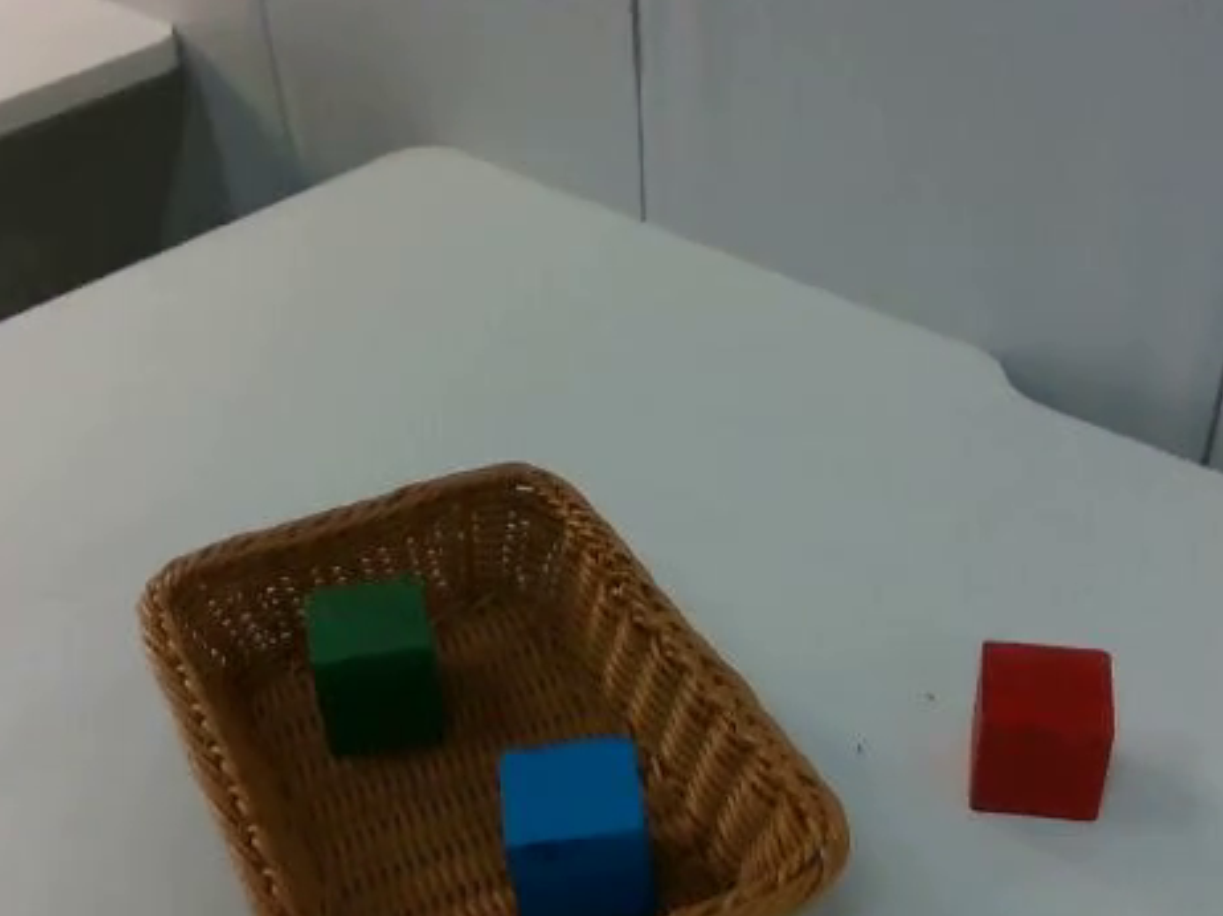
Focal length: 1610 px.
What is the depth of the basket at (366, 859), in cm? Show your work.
Real size ≈ 19.4 cm
Opposite edges: (236, 865), (717, 657)
Size in the image = √((717 − 236)² + (865 − 657)²) = 524 px
Depth = focal length × real size ÷ size in the image = 1610 × 19.4 ÷ 524 = 59.6 cm
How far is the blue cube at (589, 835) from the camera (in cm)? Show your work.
Real size ≈ 4.7 cm
Opposite edges: (507, 848), (643, 827)
Size in the image = √((643 − 507)² + (848 − 827)²) = 138 px
Depth = focal length × real size ÷ size in the image = 1610 × 4.7 ÷ 138 = 54.8 cm
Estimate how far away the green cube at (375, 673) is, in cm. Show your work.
Real size ≈ 6.9 cm
Opposite edges: (362, 585), (387, 750)
Size in the image = √((387 − 362)² + (750 − 585)²) = 167 px
Depth = focal length × real size ÷ size in the image = 1610 × 6.9 ÷ 167 = 66.5 cm
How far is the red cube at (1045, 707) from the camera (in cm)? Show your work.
Real size ≈ 6.5 cm
Opposite edges: (1036, 814), (1050, 648)
Size in the image = √((1050 − 1036)² + (814 − 648)²) = 167 px
Depth = focal length × real size ÷ size in the image = 1610 × 6.5 ÷ 167 = 62.7 cm
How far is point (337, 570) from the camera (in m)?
0.708
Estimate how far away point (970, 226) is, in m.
0.872
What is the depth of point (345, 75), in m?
1.182
